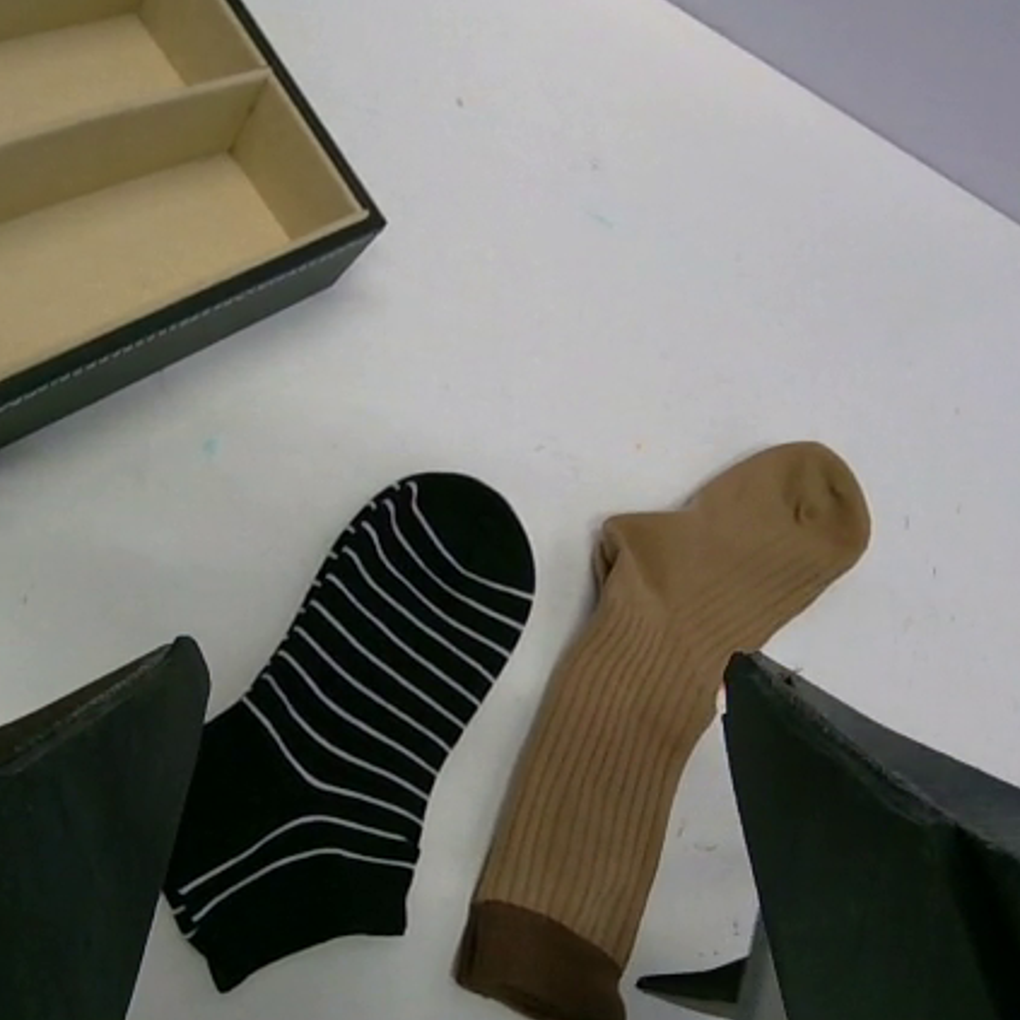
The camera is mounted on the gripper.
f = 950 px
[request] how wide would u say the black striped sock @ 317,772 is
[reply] Approximately 7.6 cm.
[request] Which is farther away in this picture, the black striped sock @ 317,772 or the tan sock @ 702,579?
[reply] The tan sock.
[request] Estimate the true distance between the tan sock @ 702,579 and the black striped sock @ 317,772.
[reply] Approximately 20.8 cm.
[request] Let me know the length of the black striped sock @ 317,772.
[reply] Approximately 19.1 cm.
